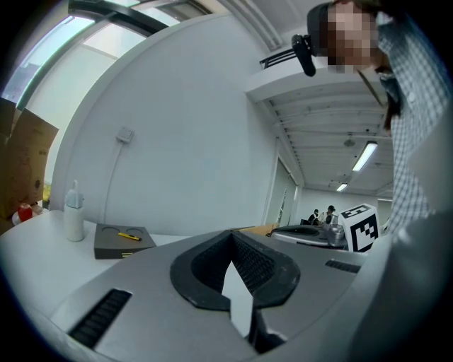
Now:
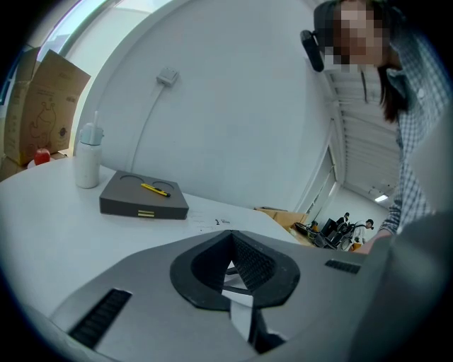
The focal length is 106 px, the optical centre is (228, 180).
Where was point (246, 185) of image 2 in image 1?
[207, 214]
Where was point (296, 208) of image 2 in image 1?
[263, 220]
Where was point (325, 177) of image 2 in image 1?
[285, 185]
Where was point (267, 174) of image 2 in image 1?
[225, 200]
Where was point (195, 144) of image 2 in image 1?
[154, 190]
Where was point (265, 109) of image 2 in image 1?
[211, 148]
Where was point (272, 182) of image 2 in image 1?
[231, 205]
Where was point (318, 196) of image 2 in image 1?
[283, 203]
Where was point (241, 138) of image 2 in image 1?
[194, 177]
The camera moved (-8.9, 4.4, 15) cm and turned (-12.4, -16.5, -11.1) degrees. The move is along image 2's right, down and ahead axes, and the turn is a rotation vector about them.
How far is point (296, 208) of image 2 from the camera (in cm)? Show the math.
In image 1: (263, 220)
Lens distortion: too large to triangulate
Depth ≈ 149.1 cm
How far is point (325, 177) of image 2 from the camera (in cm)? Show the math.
In image 1: (285, 185)
Lens distortion: too large to triangulate
Depth ≈ 242.5 cm
